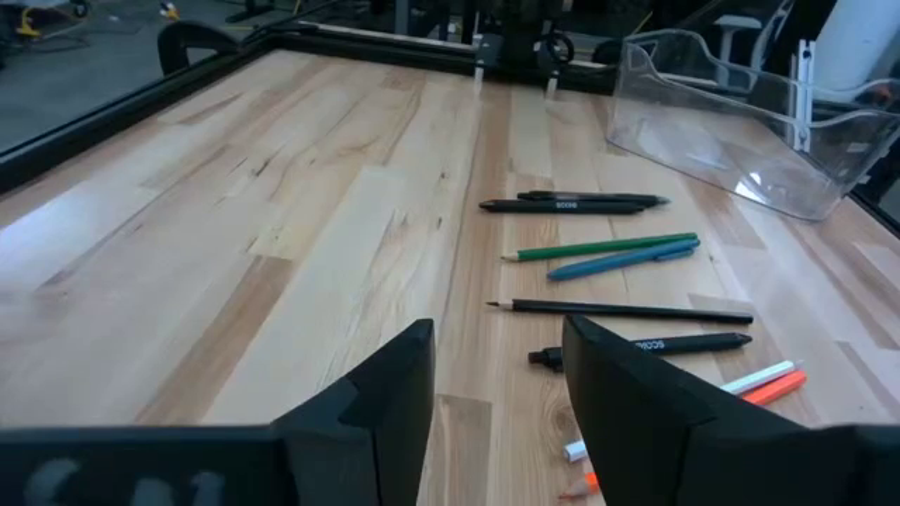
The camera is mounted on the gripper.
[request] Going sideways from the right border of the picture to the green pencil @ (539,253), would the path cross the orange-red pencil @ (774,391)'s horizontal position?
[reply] Yes.
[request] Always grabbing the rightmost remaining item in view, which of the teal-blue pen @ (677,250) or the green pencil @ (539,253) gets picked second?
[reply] The green pencil.
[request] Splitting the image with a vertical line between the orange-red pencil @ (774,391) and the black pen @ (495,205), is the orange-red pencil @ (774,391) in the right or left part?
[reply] Right.
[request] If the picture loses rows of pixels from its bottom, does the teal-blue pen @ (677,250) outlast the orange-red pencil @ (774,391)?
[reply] Yes.
